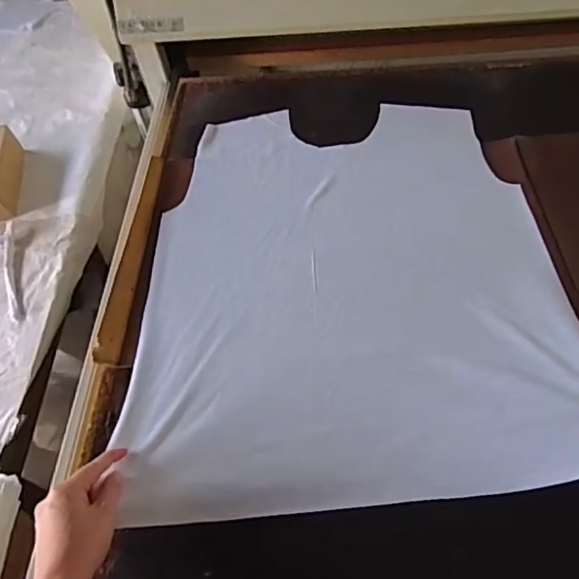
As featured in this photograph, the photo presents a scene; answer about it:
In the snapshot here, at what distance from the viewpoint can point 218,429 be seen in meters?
0.58

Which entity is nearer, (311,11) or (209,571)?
(209,571)

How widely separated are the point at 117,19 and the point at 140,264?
1.818 ft

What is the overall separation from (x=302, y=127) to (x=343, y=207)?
24.1 centimetres

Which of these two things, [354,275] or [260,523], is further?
[354,275]

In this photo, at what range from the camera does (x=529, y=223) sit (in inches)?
28.20

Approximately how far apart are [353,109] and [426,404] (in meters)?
0.63

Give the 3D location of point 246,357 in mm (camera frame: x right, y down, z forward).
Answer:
(-49, 87, 654)

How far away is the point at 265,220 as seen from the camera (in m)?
0.82

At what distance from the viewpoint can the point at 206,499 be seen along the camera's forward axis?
52.8 cm

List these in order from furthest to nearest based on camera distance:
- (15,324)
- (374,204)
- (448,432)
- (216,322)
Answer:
(15,324)
(374,204)
(216,322)
(448,432)

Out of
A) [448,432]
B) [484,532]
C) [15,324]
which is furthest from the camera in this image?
[15,324]

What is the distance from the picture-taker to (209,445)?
569 mm

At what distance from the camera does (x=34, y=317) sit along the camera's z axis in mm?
1060

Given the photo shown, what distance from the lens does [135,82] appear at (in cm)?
119.4

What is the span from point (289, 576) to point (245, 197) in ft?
1.84

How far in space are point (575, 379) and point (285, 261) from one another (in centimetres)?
41.6

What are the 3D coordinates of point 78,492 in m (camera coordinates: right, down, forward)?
(-0.187, 0.186, 0.486)

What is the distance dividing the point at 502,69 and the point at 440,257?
1.938 feet

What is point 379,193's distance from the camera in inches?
31.91

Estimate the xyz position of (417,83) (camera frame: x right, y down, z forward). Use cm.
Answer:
(26.3, -40.8, 104.1)

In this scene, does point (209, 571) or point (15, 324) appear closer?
point (209, 571)

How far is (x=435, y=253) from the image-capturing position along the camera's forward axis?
0.71 m
